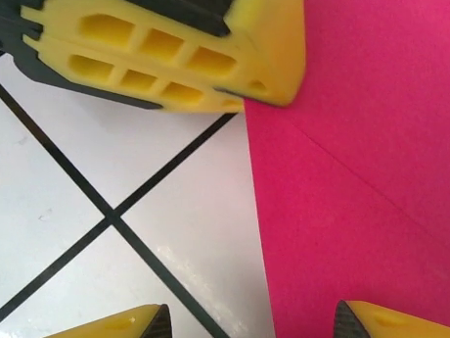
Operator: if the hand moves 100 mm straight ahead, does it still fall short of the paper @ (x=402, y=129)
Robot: nope
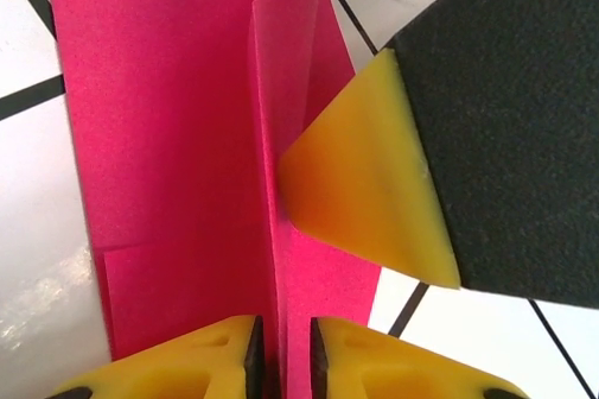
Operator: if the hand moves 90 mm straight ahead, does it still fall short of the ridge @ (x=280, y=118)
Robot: nope
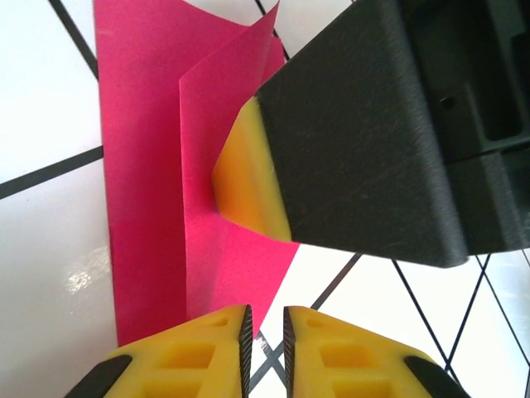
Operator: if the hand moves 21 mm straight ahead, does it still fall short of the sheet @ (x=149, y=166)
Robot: yep
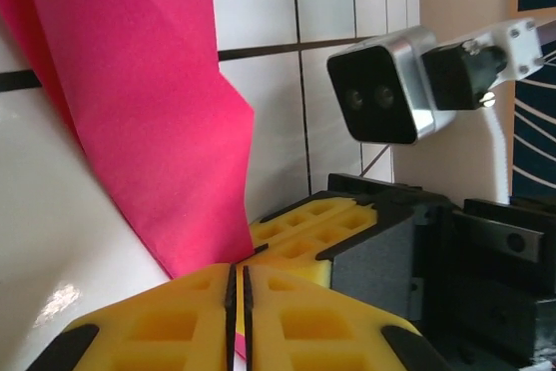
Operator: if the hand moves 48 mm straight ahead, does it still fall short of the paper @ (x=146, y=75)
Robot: nope
